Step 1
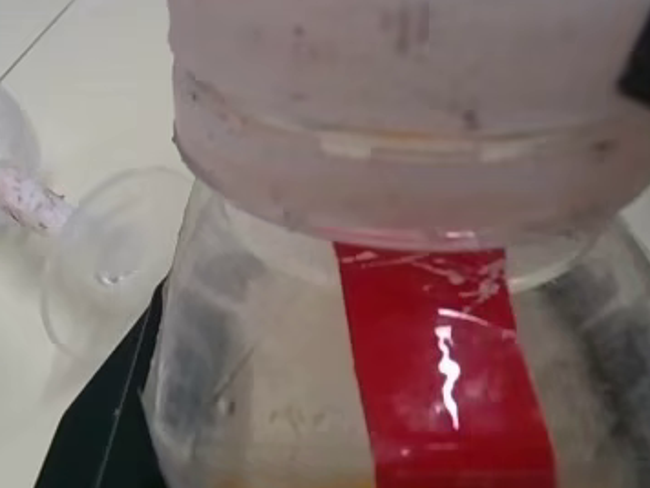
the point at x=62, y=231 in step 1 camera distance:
22 centimetres
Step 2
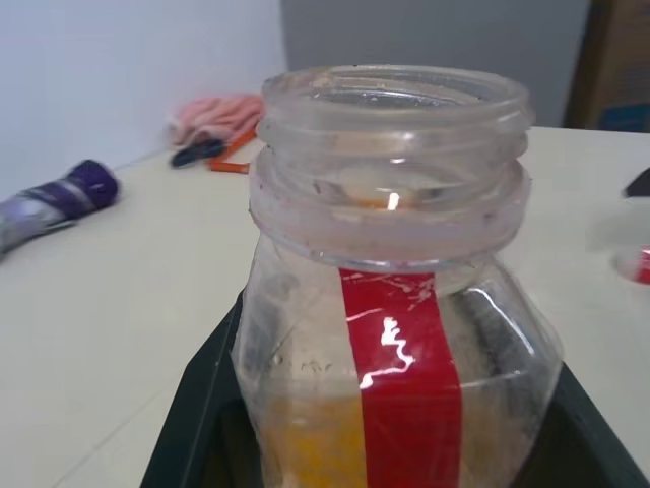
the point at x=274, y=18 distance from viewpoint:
80 centimetres
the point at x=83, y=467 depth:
20 centimetres
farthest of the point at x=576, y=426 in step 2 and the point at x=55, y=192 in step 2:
the point at x=55, y=192 in step 2
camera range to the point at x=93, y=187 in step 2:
44 centimetres
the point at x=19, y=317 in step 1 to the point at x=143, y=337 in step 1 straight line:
21 centimetres
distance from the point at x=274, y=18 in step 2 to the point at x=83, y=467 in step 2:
83 centimetres
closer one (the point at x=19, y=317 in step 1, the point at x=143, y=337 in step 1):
the point at x=143, y=337 in step 1
